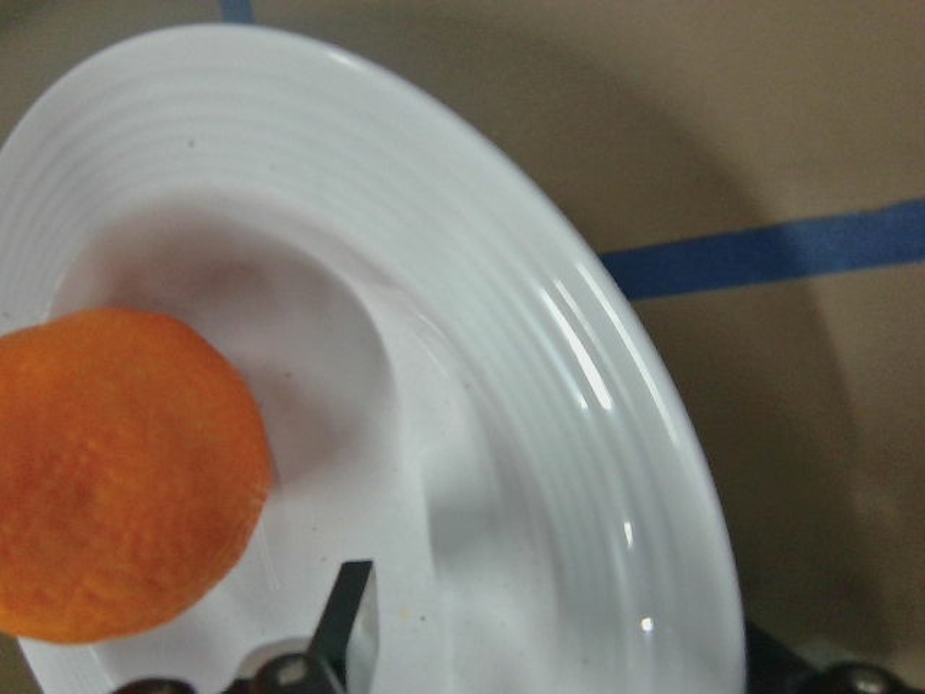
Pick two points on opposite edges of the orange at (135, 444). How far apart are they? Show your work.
Real size: about 6.6 cm
Endpoints: (135, 311), (135, 632)
Size in pixels = 632 - 311 = 321 px
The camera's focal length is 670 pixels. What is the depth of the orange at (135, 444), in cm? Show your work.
Depth = focal length * real size / size in pixels = 670 * 6.6 / 321 = 13.8 cm
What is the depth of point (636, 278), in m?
0.127
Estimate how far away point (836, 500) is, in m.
0.118
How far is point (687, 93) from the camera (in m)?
0.117
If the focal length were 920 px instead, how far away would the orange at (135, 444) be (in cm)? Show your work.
Depth = focal length * real size / size in pixels = 920 * 6.6 / 321 = 18.9 cm
